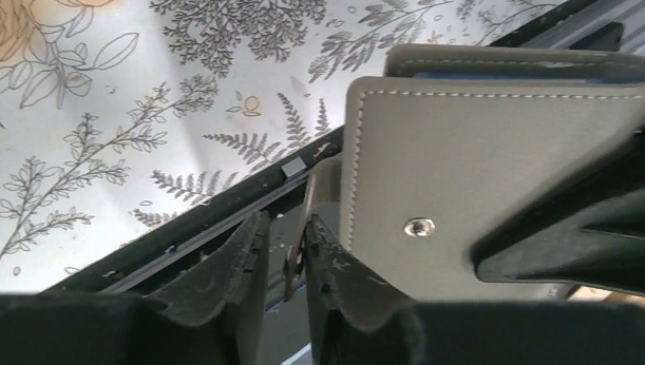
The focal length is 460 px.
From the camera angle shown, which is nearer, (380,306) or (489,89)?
(380,306)

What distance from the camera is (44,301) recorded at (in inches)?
1.30

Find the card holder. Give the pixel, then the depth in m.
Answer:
(475,149), 0.126 m

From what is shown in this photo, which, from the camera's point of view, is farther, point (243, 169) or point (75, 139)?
point (243, 169)

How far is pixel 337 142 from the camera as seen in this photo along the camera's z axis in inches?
10.77

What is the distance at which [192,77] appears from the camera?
192 mm

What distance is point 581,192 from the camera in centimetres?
13.6

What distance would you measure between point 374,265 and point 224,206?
0.109 m

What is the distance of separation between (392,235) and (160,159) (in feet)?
0.366

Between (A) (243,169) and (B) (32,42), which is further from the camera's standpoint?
(A) (243,169)

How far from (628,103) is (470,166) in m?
0.040

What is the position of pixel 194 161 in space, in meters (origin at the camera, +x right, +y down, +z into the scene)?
(-0.061, -0.010, 0.211)

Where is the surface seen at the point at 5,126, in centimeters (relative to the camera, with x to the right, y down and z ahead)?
(-11.4, -2.0, 15.4)

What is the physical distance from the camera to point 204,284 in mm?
84

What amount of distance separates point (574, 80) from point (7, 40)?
0.570 ft

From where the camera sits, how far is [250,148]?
22.8 cm

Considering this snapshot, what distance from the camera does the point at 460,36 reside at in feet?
0.969

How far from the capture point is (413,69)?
119mm
